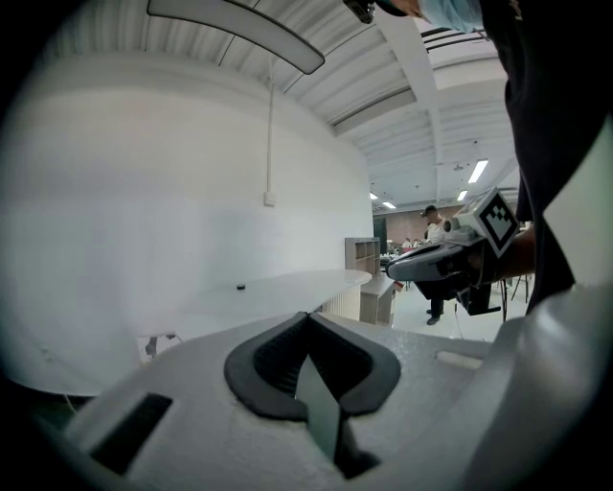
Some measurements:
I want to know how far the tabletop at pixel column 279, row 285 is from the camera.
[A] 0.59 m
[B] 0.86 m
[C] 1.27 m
B
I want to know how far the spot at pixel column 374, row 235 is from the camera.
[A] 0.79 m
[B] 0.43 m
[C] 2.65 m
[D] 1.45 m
C
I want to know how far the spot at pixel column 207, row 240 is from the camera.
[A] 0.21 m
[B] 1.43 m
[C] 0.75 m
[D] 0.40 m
C
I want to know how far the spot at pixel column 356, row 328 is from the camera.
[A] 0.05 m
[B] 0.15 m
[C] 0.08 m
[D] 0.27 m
C
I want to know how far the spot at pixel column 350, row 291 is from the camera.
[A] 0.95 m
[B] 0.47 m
A
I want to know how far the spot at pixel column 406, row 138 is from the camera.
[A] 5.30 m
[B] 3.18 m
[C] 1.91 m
C
